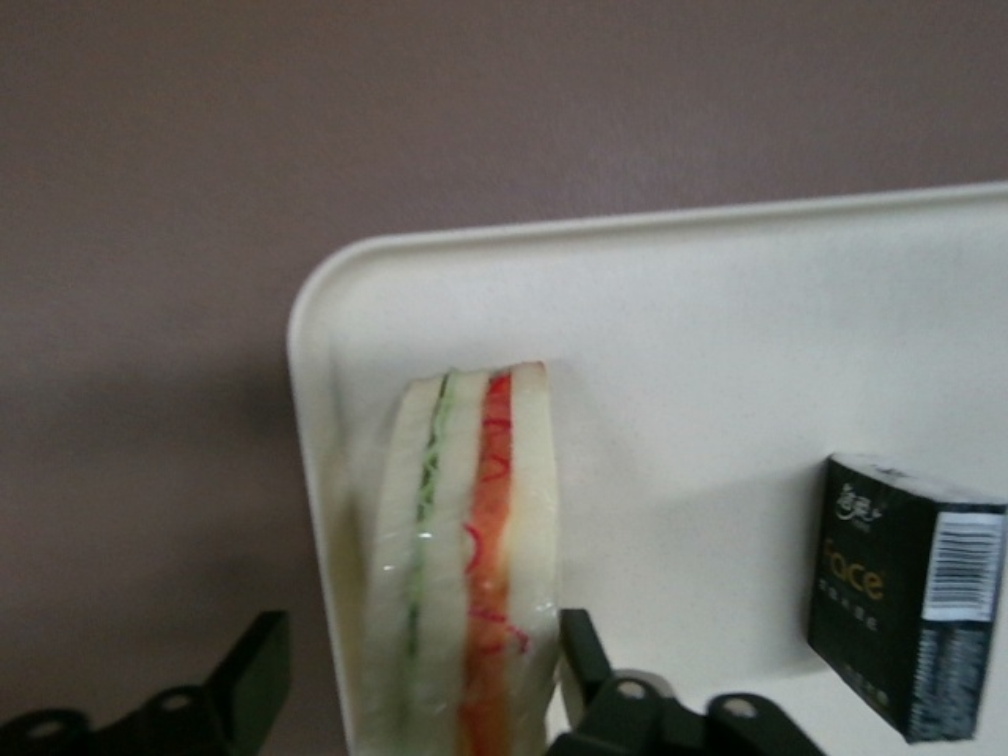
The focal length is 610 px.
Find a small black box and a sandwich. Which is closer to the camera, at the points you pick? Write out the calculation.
Small black box: at (907, 591), depth ≈ 17.7 cm
Sandwich: at (459, 552), depth ≈ 14.0 cm
Depths: 14.0 < 17.7
Answer: sandwich
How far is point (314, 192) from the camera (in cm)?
19.8
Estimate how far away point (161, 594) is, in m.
0.211
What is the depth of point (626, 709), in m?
0.103
